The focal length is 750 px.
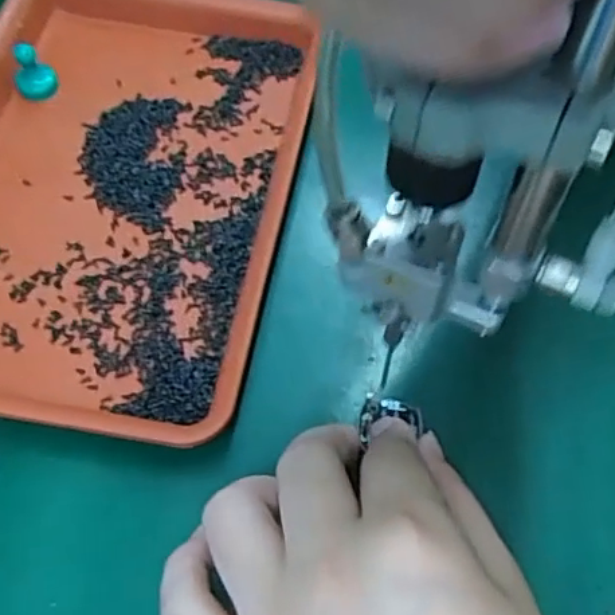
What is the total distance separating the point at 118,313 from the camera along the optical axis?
316 millimetres

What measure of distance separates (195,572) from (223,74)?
9.99 inches

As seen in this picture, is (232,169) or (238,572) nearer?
(238,572)

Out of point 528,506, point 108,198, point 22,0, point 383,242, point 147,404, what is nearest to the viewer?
point 383,242

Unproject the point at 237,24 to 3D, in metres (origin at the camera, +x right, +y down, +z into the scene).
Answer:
(-0.035, -0.144, 0.395)

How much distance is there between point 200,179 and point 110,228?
47 millimetres

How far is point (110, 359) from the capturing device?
30.6 cm

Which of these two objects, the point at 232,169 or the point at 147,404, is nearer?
the point at 147,404

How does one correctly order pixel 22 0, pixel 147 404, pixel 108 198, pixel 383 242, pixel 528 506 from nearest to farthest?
pixel 383 242
pixel 528 506
pixel 147 404
pixel 108 198
pixel 22 0

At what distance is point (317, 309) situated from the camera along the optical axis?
31.7 centimetres

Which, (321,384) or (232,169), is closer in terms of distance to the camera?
(321,384)

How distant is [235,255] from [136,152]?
7.6cm

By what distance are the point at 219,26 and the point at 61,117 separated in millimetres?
93

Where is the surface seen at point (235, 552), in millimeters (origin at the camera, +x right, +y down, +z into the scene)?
(-21, 72, 216)

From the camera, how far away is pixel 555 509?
0.266m

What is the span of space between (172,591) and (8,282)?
6.38 inches

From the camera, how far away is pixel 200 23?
0.398m

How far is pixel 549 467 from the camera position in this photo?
27.1 centimetres

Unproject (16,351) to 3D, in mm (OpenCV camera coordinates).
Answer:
(-117, 18, 309)

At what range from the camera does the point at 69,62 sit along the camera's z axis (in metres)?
0.389

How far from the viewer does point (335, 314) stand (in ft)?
1.033

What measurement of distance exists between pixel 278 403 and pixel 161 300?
6.7cm

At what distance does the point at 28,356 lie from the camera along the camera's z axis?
1.007 ft
